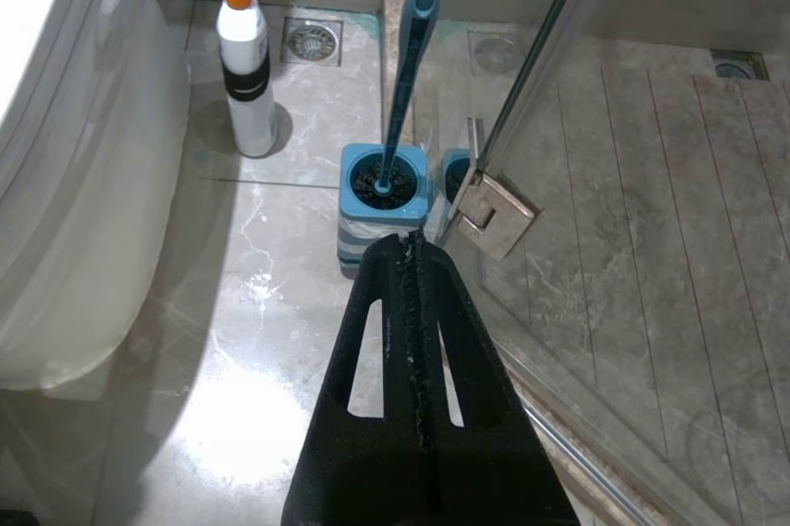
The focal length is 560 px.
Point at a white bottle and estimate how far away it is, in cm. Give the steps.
Position in the image: (246, 65)
Edges: (222, 66), (270, 61)
Apparent size = √((270 - 222)² + (66 - 61)²) = 48 px
Actual size ≈ 5.9 cm
Distance from the camera = focal length · actual size / apparent size = 560 · 5.9 / 48 = 68.8 cm
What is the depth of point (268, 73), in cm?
71.0
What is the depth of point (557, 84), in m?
0.35
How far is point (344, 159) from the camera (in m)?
0.64
